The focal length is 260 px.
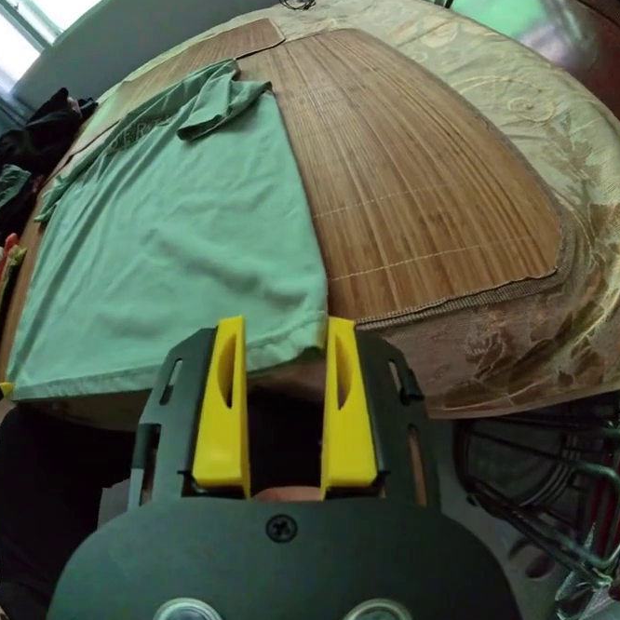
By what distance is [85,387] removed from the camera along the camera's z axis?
203mm

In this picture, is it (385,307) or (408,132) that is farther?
(408,132)

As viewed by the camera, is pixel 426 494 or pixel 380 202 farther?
pixel 380 202

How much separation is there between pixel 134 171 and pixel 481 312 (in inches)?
19.62

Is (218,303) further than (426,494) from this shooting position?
Yes

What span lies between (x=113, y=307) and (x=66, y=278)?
0.18m

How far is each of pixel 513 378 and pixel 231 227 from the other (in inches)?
11.74

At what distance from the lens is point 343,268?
0.640 feet

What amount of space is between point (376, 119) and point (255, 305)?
25.4 cm

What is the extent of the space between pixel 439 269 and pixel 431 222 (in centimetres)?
4.2

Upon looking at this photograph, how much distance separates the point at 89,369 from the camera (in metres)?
0.21

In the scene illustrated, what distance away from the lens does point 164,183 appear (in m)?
0.30

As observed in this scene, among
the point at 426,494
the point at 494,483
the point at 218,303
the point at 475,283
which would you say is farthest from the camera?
the point at 494,483

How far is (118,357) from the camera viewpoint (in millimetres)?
211

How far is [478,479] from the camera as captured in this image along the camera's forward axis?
1.464 feet

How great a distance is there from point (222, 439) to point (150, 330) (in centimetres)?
19.8

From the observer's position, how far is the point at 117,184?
336 mm

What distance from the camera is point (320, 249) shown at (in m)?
0.21

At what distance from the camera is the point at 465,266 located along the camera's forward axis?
0.17 m

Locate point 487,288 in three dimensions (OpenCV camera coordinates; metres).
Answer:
(0.125, -0.017, 0.160)

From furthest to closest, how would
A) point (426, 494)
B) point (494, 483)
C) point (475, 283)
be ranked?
1. point (494, 483)
2. point (475, 283)
3. point (426, 494)

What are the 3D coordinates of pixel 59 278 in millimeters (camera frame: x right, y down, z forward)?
(-410, -62, 300)

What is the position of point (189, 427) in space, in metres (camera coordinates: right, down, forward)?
(-0.034, 0.033, 0.064)
